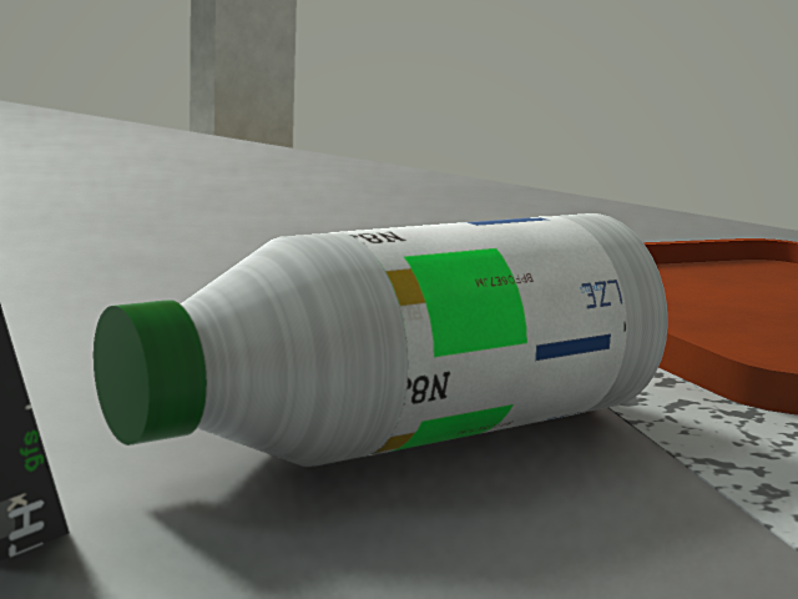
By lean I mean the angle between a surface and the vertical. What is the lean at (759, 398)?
About 0°
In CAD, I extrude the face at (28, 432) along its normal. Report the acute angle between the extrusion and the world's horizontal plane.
About 0°
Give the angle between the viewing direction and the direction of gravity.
About 77°
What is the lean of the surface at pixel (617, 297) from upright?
About 22°
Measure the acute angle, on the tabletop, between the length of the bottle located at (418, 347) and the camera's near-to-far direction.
About 54°
